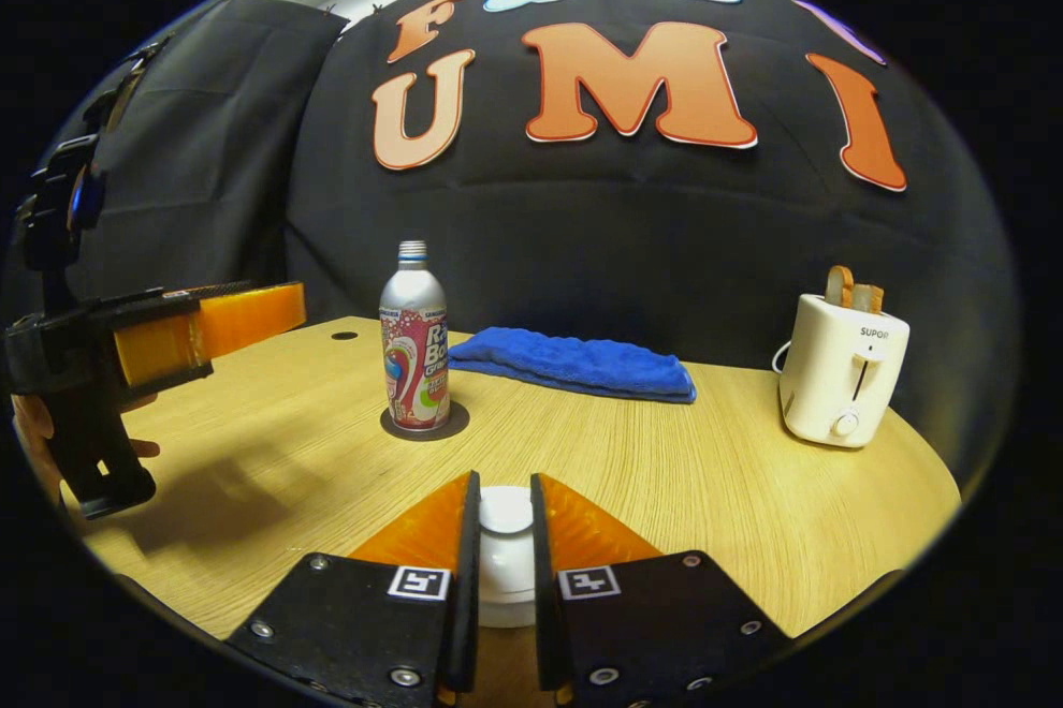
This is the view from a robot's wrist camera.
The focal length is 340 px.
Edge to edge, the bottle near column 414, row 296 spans 5.6 centimetres.
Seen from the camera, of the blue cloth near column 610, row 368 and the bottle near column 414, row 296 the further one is the blue cloth.
